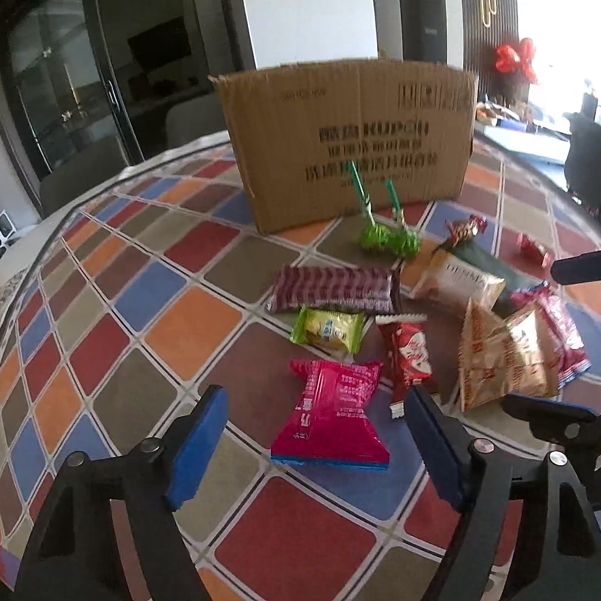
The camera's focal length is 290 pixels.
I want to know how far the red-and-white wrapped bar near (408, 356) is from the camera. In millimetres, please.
151 mm or so.
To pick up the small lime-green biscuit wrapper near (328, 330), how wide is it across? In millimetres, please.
About 25 mm.
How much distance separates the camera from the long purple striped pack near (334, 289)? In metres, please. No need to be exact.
The camera is 0.20 m from the long purple striped pack near (334, 289).
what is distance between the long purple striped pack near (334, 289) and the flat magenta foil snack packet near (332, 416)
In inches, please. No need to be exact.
Around 4 in, point to point.
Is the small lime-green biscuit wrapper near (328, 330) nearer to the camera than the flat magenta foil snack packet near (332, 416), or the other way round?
The flat magenta foil snack packet is the nearer one.
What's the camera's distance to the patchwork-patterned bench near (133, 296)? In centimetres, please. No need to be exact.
About 24 cm from the camera.
